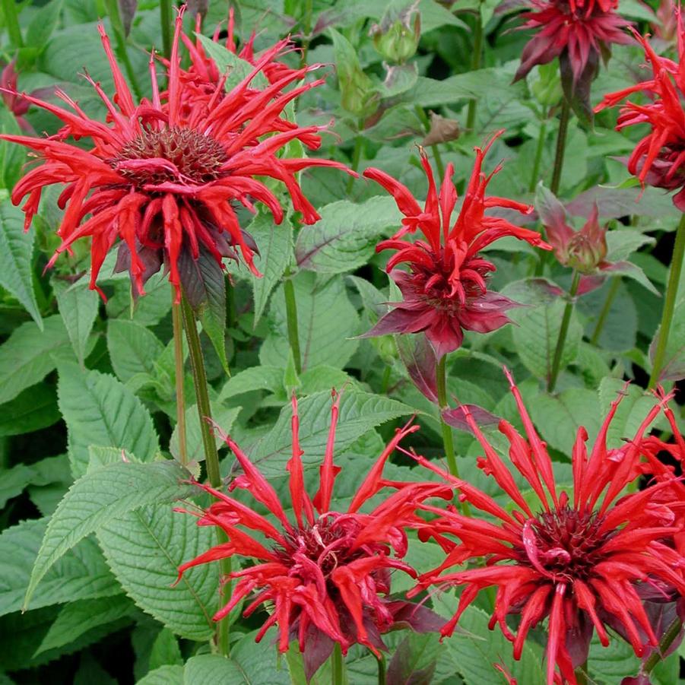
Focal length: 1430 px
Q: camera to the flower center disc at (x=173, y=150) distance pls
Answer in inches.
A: around 11.9 inches
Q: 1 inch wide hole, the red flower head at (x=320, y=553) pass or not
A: no
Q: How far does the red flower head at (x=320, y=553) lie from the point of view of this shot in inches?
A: around 11.2 inches
